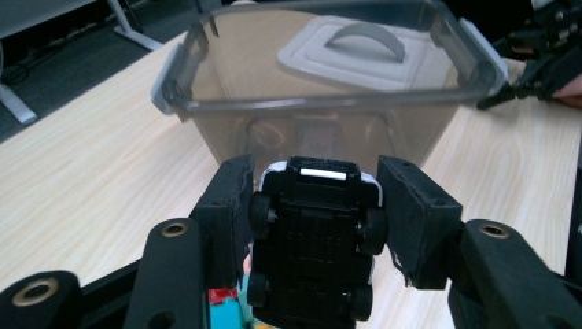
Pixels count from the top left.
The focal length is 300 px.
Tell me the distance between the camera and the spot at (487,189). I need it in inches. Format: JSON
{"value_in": 11.5}
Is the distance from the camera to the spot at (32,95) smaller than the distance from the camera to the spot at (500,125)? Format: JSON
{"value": false}
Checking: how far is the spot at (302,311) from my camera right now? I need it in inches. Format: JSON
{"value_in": 3.8}
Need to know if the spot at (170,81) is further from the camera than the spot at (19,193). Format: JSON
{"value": false}
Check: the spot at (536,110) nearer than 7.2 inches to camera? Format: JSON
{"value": false}
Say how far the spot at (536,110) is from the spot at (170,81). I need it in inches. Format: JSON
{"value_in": 16.1}
